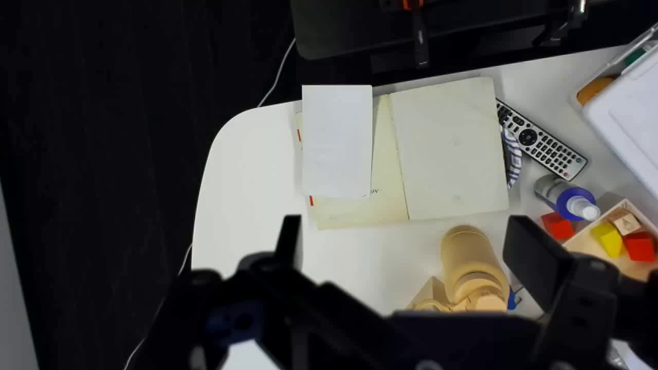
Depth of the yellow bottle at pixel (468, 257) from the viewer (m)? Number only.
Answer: 0.580
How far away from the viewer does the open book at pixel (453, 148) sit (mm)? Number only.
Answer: 674
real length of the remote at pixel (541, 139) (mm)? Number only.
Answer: 170
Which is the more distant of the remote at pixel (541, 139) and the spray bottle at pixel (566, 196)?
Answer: remote
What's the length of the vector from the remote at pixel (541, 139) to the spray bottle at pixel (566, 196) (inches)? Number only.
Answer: 5.3
